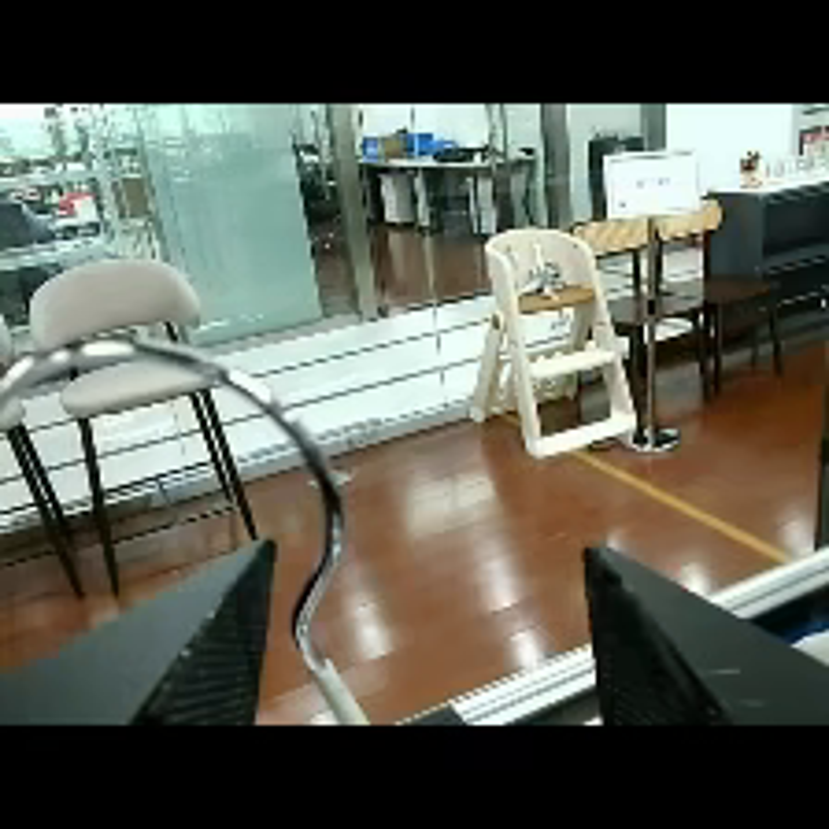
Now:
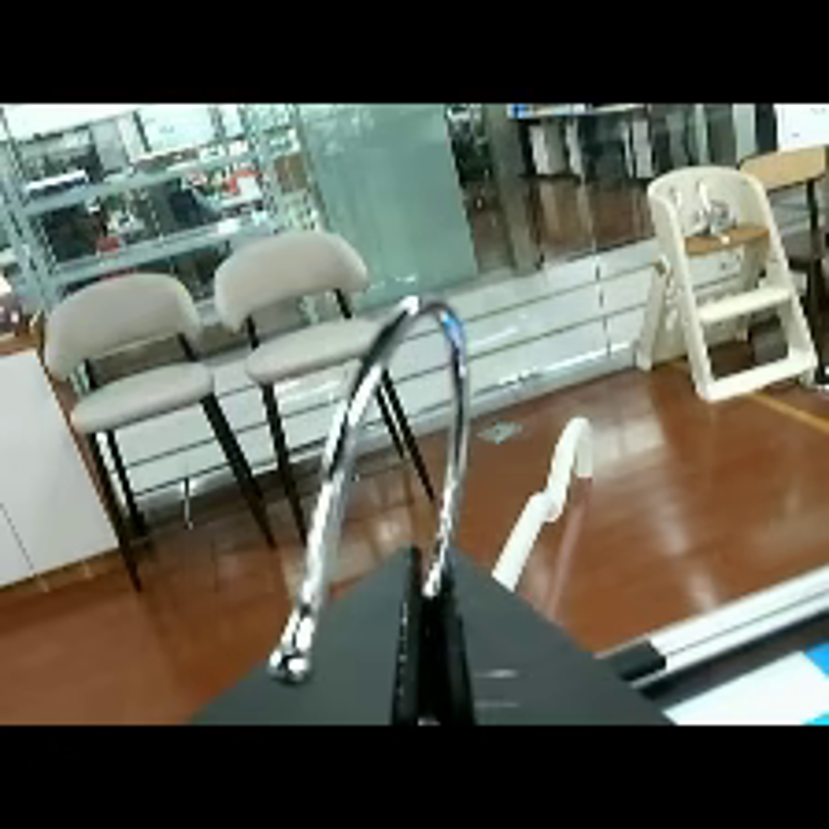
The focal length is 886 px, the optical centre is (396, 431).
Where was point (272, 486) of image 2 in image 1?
[84, 529]
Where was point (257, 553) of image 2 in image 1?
[64, 601]
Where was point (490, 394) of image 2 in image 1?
[326, 440]
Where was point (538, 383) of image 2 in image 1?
[375, 430]
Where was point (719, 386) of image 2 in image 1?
[547, 443]
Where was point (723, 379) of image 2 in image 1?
[550, 436]
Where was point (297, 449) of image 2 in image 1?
[115, 490]
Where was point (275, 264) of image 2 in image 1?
[101, 292]
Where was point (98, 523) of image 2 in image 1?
out of view
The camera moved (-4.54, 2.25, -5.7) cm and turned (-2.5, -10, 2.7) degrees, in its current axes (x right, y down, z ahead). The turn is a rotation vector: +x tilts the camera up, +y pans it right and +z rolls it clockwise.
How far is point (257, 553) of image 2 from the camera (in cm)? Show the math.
Match in image 1: (64, 601)
Lens distortion: small
Without the rotation = (64, 601) rotated by (2.5, 10, -2.7) degrees = (240, 565)
Shift in x = 240 − 257 = -17 px
Pixels from centre = 240 − 396 = -156 px
Depth = (focal length × move right − pixels from centre × move ahead) ÷ shift = (886 × (-4.54) − (-156) × (-5.7)) ÷ (-17) = (-4022.44 − 889.2) ÷ (-17) = -4911.64 ÷ (-17) = 288.9 cm
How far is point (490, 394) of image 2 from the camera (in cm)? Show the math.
Match in image 1: (326, 440)
Lens distortion: small
Without the rotation = (326, 440) rotated by (2.5, 10, -2.7) degrees = (481, 401)
Shift in x = 481 − 490 = -9 px, too small to triangulate
Depth ≈ 360.4 cm
